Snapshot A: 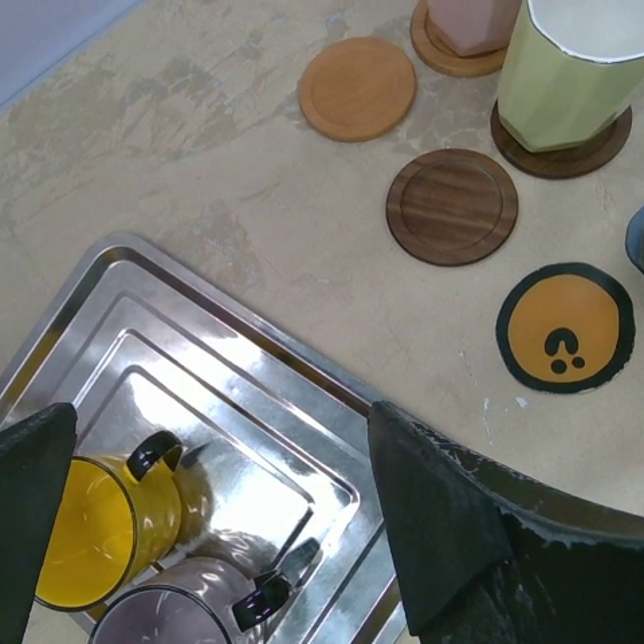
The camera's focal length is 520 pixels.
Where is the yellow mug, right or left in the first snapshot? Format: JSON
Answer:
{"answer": "left"}
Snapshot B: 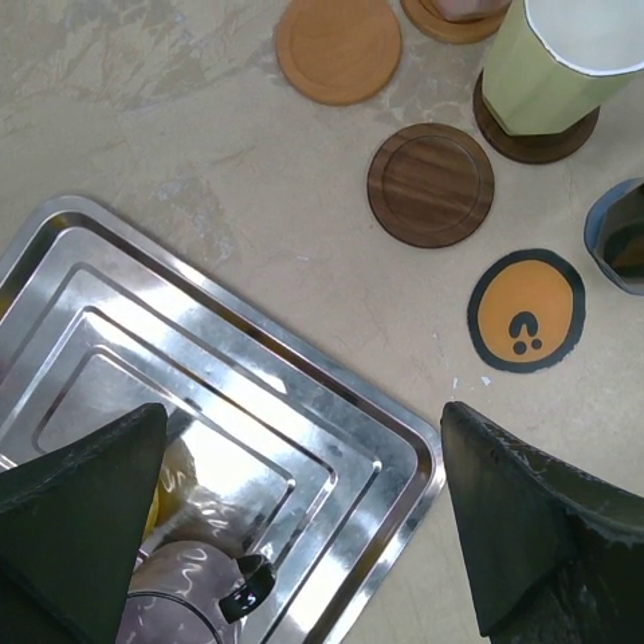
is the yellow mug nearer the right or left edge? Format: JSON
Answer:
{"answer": "right"}
